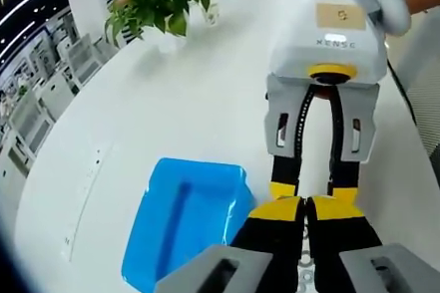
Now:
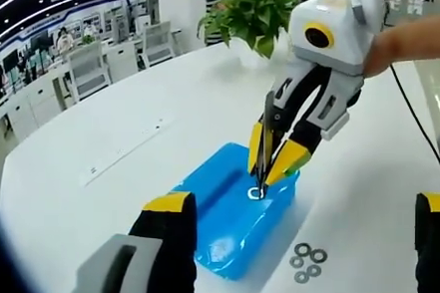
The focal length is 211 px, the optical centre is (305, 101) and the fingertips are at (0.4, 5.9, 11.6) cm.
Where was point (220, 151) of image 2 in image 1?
[155, 174]
